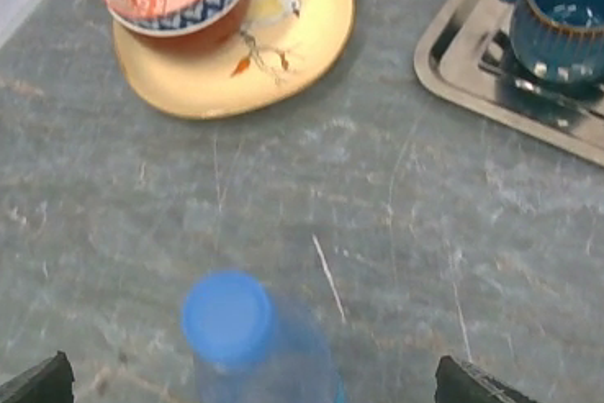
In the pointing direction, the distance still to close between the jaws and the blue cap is 0.054 m.
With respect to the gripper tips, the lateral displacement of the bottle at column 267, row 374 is 0.004 m right.
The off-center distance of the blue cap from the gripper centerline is 0.010 m left.
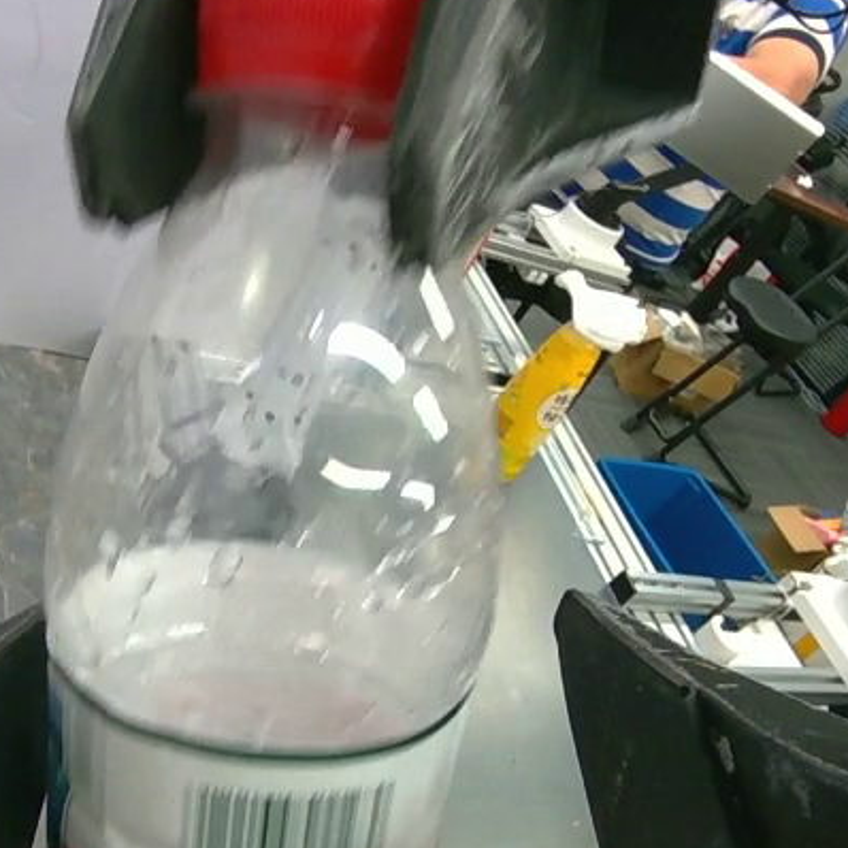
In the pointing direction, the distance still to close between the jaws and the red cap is 0.010 m.
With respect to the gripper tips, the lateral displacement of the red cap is 0.002 m right.
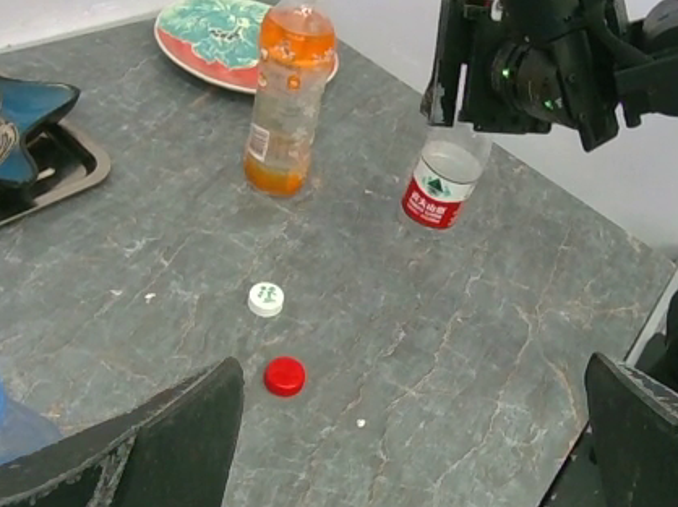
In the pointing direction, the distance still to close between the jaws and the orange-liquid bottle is 0.415 m.
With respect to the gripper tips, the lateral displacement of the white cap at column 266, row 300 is 0.131 m left.
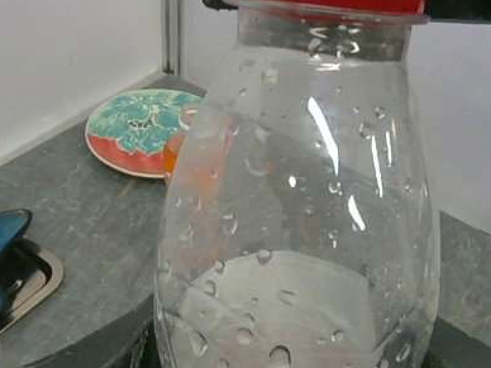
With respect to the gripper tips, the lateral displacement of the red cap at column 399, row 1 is 0.018 m right.
